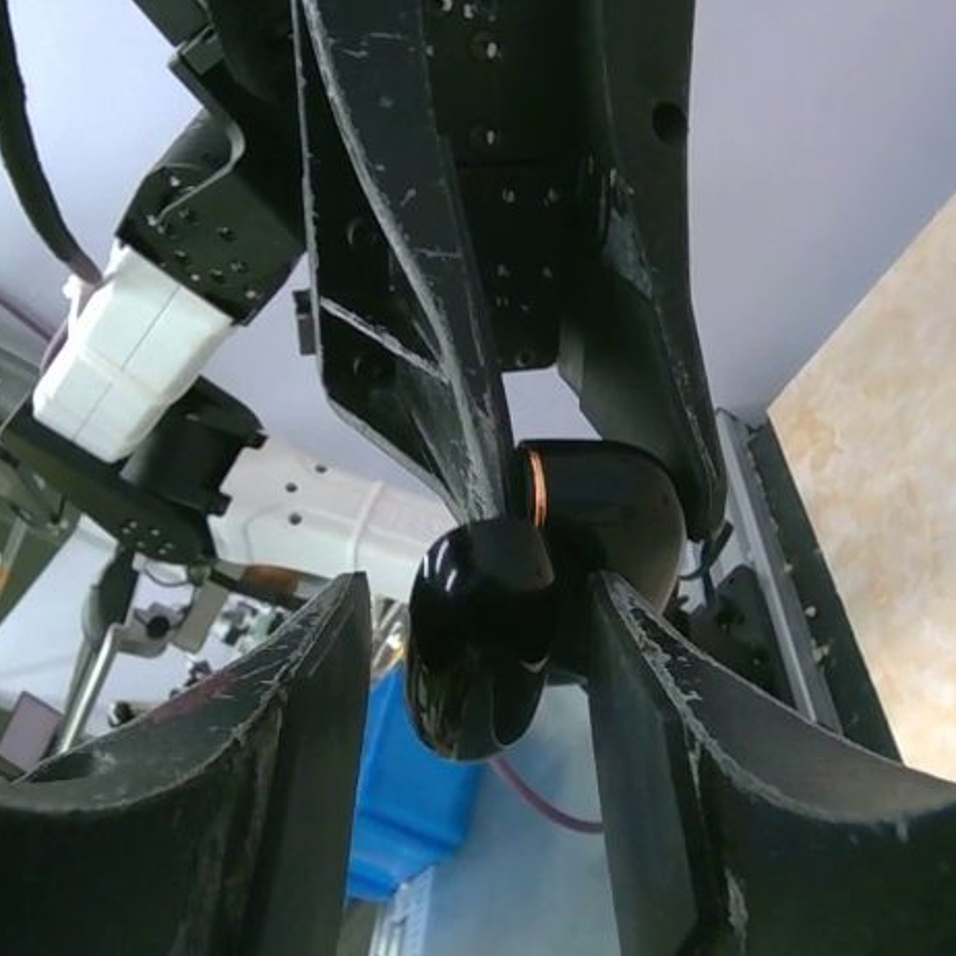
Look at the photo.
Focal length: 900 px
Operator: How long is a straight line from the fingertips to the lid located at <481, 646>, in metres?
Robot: The gap between the jaw tips and the lid located at <481, 646> is about 0.015 metres.
